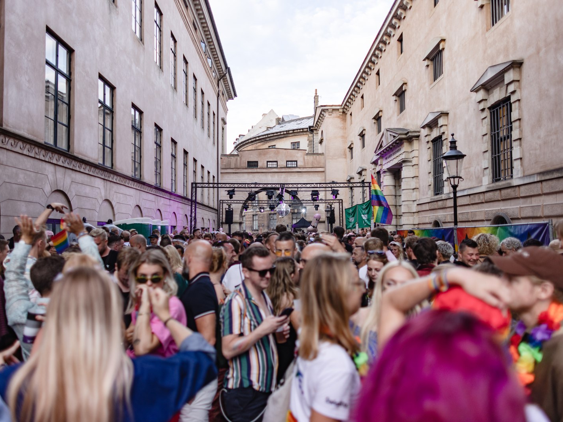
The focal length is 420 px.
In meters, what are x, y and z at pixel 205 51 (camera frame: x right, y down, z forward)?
(-5.72, -12.08, 31.43)

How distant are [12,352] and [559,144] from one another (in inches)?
416

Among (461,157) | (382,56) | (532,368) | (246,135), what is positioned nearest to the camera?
(532,368)

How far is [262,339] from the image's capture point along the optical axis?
3243mm

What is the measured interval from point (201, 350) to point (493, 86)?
12.8 meters

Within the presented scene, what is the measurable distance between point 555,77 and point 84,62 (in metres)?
11.9

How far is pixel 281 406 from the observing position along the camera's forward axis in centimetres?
261

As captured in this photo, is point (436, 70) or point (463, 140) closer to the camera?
point (463, 140)

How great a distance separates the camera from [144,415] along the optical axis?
174cm

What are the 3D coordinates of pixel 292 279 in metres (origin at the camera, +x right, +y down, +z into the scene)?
(0.11, 0.69, 4.24)

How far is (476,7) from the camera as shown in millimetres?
12947

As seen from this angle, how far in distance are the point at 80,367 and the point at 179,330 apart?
548 mm

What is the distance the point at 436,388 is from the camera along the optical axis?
1.07 meters

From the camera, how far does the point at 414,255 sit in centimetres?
587

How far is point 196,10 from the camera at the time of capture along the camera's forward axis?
26.9 meters

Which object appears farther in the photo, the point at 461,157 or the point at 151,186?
the point at 151,186

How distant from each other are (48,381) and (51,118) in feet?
33.7

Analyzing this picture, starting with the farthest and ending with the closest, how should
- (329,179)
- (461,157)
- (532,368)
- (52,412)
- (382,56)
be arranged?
(329,179), (382,56), (461,157), (532,368), (52,412)

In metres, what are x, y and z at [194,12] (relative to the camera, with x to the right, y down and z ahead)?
(-5.62, -12.78, 26.79)

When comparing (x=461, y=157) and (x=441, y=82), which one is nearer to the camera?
(x=461, y=157)

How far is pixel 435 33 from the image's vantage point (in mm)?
16529

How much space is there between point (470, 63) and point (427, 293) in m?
13.9

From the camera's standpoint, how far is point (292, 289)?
4029 millimetres
